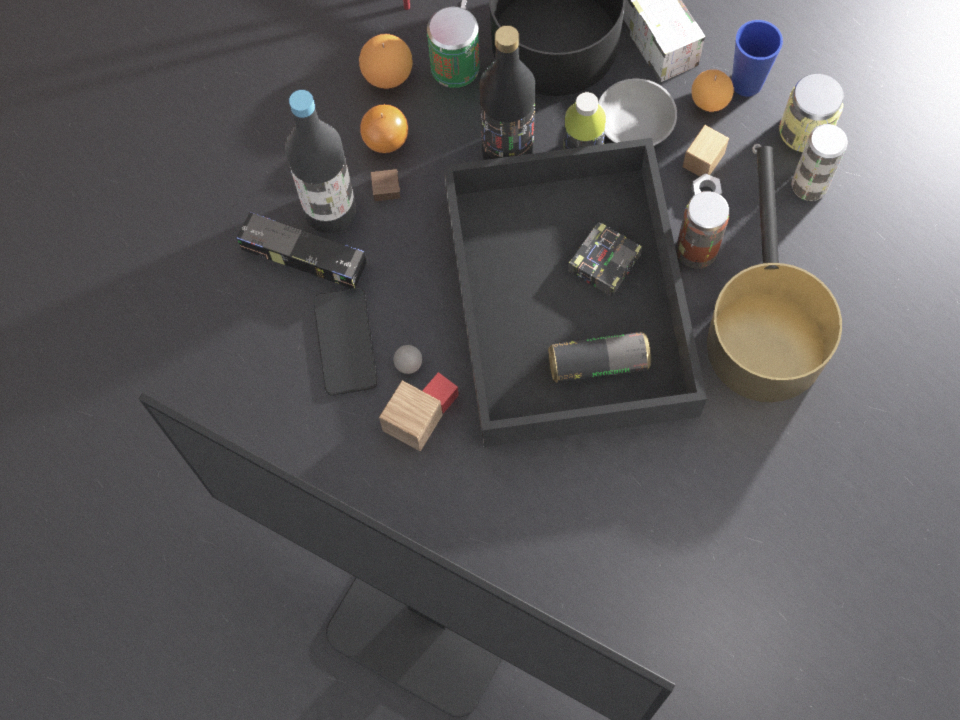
How far away from the viewer does the block seen at [411, 415] sit? A rough figure will do.
Roughly 1.9 m.
Taking 3 m as the threshold, is the box seen at [302, 250] beyond it from the camera? (Y/N)
N.
How distant is the block seen at [411, 415] from the can seen at [599, 357]? A rough figure will do.
Roughly 0.3 m.
Depth of the spot at pixel [913, 324] from the viewer? A rough figure will do.
Roughly 2.0 m.
Can you estimate how far the box seen at [302, 250] is from the spot at pixel [516, 11]? A rough figure will do.
Roughly 0.5 m.
Can you tell how far the can seen at [599, 357] is from the camera? A rough figure will do.
Roughly 1.9 m.
Quick one: depth of the jar seen at [702, 229]? A rough figure will do.
Roughly 1.9 m.
Looking at this photo, what's the depth of the spot at pixel [391, 147]? A rough figure will do.
Roughly 2.0 m.
